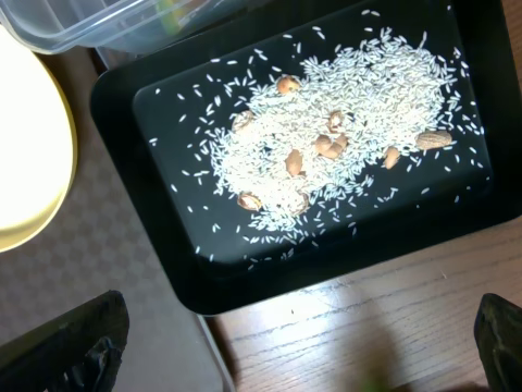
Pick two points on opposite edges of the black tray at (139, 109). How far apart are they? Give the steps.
Real size ~ 27.7 cm
Edges: (130, 196), (515, 70)
Size in the image = sqrt((515 - 130)**2 + (196 - 70)**2) = 405 px
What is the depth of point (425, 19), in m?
0.255
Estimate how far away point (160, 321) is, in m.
0.311
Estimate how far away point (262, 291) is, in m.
0.280
